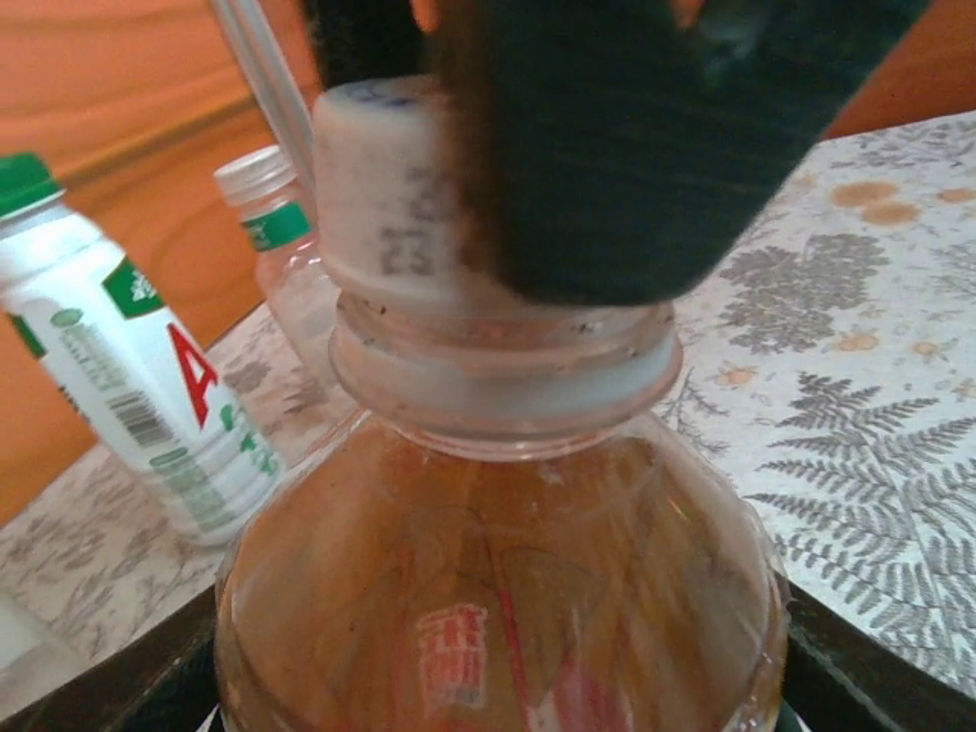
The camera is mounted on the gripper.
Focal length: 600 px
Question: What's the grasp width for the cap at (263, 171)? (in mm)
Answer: Around 22mm, I'd say.

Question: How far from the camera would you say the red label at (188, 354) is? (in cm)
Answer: The depth is 28cm.

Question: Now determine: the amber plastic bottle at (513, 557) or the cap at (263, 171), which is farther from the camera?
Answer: The cap is further.

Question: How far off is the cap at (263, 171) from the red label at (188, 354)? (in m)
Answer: The distance is about 0.11m.

